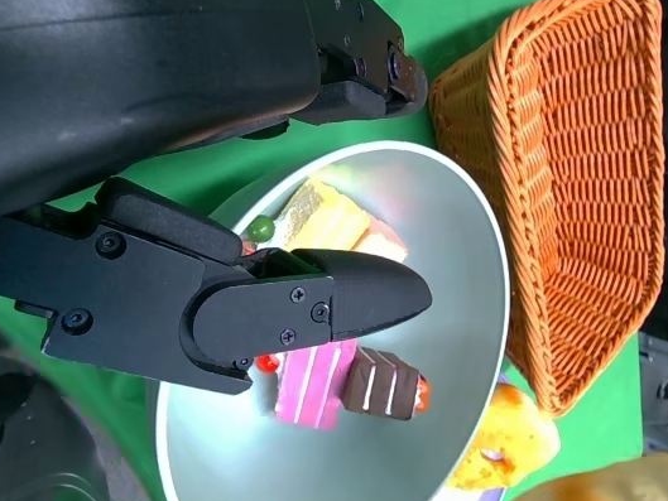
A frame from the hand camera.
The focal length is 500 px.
Of the yellow bread at (503, 443) and the surface at (357, 128), which is a longer way from the camera? Use a full sentence. -> Checking the yellow bread at (503, 443) against the surface at (357, 128), the farther from the camera turns out to be the yellow bread at (503, 443).
From where this photo was taken, how far away is the surface at (519, 6)? Round it. Use a full sentence. -> The camera sees the surface at (519, 6) at a depth of 39 cm.
Roughly how much farther back than the surface at (77, 249) is the surface at (618, 207)? Round it. Use a full sentence. -> The additional distance from the camera to the surface at (618, 207), beyond the surface at (77, 249), is 34 cm.
Find a bowl and give the pixel. -> (469, 298)
